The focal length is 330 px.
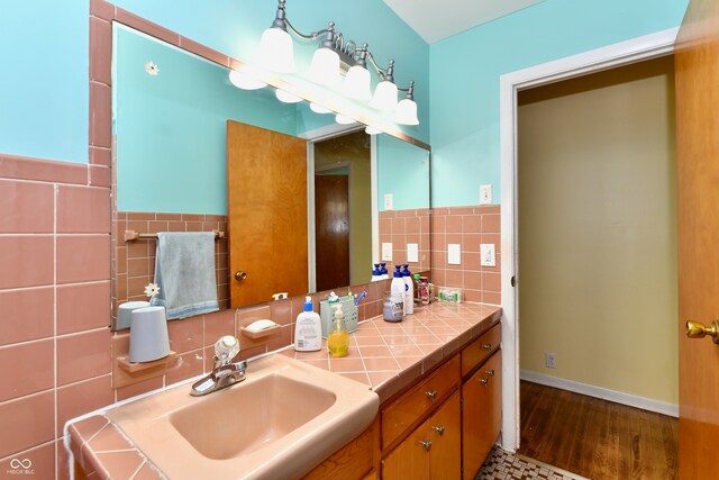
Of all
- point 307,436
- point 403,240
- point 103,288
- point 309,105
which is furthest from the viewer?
point 403,240

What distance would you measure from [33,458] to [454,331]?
126cm

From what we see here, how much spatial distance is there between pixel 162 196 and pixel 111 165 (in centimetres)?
13

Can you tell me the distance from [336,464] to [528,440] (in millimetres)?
1700

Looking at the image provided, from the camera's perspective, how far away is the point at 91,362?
75 centimetres

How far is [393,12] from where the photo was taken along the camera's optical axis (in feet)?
5.78

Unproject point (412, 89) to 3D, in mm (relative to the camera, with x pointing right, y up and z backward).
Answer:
(292, 825, -1805)

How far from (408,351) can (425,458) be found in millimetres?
362

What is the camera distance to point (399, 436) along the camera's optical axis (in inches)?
39.0

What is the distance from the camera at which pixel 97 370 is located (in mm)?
759

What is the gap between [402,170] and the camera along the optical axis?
6.16ft

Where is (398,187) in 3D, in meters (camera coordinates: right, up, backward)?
(0.22, 0.30, -1.86)

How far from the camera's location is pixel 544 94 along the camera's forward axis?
8.41 ft

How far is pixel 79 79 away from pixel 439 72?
6.09ft

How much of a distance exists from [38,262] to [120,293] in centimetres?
17

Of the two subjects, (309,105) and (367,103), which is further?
(367,103)

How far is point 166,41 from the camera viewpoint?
896 millimetres

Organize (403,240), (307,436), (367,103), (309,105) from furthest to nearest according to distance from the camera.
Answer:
(403,240) → (367,103) → (309,105) → (307,436)

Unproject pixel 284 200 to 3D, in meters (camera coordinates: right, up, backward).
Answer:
(-0.28, 0.15, -1.23)

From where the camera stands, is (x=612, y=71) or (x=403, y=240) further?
(x=612, y=71)

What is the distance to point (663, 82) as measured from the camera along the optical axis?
2.14 metres

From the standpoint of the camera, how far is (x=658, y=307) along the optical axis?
2.17 meters

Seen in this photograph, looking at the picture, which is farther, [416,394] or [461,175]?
[461,175]
